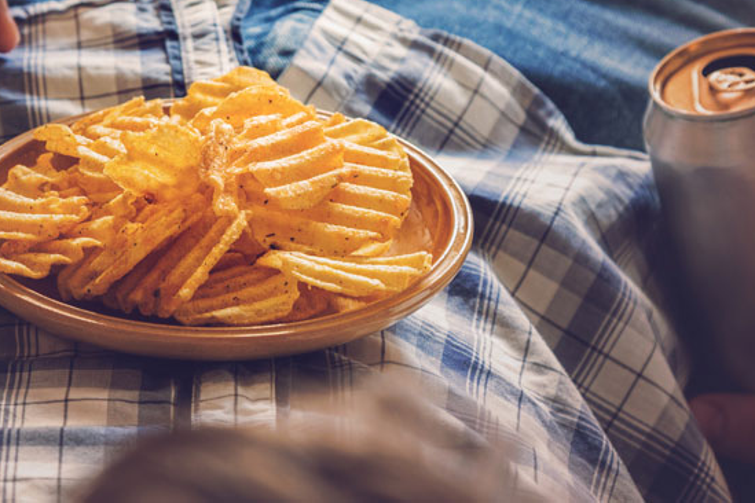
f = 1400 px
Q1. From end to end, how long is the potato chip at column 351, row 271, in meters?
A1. I'd put the potato chip at column 351, row 271 at 0.049 meters.

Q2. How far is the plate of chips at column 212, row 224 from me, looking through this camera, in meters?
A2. 0.407 meters or so.

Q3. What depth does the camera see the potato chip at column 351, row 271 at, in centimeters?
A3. The camera is 39.9 centimeters from the potato chip at column 351, row 271.

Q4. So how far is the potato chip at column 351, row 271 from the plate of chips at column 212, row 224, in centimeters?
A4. About 4.3 centimeters.

